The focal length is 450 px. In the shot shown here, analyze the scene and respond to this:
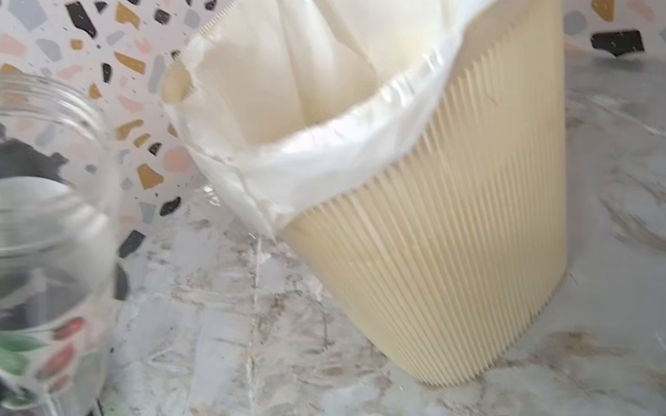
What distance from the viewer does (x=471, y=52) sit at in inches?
8.50

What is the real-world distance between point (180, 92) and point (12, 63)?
484mm

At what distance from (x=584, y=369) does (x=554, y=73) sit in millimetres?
230

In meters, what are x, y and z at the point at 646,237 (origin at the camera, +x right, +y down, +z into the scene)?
(0.274, 0.023, 0.436)

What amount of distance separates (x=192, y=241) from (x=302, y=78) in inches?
14.87

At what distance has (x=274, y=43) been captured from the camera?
1.320 feet

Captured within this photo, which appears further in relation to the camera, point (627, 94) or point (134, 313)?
point (134, 313)

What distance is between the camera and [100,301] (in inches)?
6.41

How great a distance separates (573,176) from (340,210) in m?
0.36

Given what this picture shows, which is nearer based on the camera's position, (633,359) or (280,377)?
(633,359)

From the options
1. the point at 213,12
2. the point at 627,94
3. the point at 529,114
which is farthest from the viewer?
the point at 213,12

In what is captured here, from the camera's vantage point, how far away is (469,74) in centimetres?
22.6

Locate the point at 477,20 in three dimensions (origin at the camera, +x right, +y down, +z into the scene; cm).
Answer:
(6.3, -7.9, 20.8)

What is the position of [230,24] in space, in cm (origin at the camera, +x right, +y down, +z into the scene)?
(-9.0, -14.7, 37.1)

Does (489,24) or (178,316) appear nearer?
(489,24)

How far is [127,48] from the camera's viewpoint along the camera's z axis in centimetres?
72.3

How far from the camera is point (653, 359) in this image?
377 millimetres

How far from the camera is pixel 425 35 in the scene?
0.41 meters

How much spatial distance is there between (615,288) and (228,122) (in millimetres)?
356

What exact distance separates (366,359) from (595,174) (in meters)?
0.29

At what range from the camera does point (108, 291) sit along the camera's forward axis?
167 millimetres

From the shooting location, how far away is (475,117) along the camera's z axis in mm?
247

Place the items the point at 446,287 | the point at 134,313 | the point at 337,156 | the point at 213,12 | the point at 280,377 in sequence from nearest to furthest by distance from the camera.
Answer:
the point at 337,156 → the point at 446,287 → the point at 280,377 → the point at 134,313 → the point at 213,12
